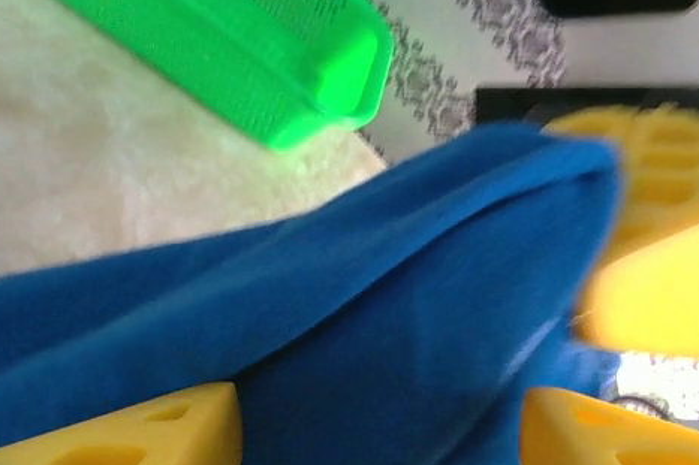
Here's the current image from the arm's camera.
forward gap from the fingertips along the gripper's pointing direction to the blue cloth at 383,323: 0.5 centimetres
